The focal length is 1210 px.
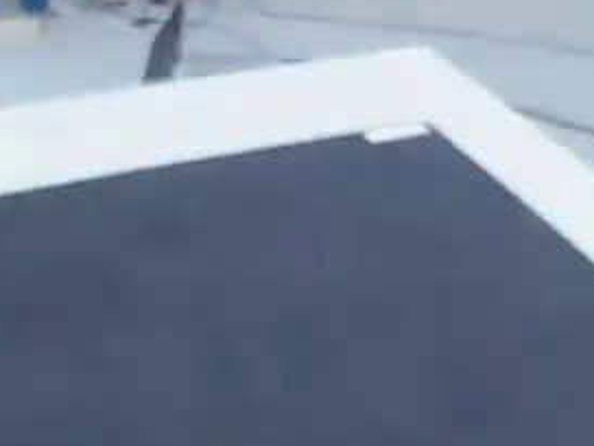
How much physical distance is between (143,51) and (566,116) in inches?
44.02

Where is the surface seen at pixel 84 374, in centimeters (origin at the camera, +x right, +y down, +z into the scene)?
(-13.7, 9.7, 76.3)

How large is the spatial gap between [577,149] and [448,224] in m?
2.068

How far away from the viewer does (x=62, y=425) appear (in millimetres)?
718

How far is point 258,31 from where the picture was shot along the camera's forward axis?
3312 millimetres

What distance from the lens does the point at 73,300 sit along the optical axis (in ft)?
2.722

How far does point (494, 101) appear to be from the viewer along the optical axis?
1.190 metres

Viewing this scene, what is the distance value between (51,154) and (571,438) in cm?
50.2

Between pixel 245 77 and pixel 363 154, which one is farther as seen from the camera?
pixel 245 77

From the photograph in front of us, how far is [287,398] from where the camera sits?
0.765 metres

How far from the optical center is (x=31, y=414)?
28.47 inches

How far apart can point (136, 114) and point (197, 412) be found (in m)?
0.412

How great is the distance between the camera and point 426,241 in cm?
94.6

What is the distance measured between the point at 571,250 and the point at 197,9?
258.0 centimetres

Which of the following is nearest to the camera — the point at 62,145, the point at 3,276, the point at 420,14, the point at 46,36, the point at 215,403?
the point at 215,403

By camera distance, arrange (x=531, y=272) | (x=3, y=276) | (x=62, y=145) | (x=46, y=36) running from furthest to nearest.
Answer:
(x=46, y=36) > (x=62, y=145) > (x=531, y=272) > (x=3, y=276)

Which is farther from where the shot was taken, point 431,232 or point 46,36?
point 46,36

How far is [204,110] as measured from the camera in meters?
1.106

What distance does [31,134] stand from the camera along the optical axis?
103.4 cm

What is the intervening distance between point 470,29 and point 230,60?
2.723 feet

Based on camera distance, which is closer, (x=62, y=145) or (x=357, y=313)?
(x=357, y=313)

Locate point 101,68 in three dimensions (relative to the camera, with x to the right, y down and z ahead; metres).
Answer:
(-0.486, -0.386, 2.967)

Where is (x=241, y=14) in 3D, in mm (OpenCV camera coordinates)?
(-158, -599, 3424)
